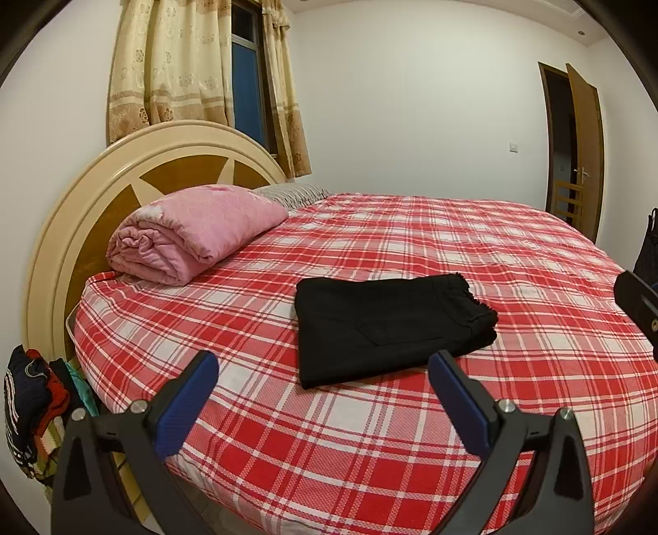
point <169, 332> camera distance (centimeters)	41.4
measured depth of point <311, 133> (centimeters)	209.2
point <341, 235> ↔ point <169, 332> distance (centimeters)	58.8
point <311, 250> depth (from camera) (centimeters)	71.5
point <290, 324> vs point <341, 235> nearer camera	point <290, 324>
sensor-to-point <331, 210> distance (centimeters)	113.4
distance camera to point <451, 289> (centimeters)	40.5
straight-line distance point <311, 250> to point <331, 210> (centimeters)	48.8
